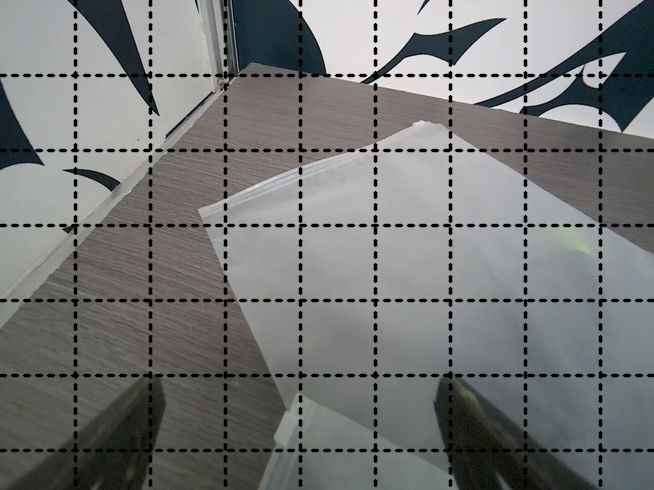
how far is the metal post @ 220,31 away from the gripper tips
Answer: About 439 millimetres.
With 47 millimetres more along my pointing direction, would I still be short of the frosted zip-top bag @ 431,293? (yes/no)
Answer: Yes.
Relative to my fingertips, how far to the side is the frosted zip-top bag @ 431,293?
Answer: Right by 88 millimetres.
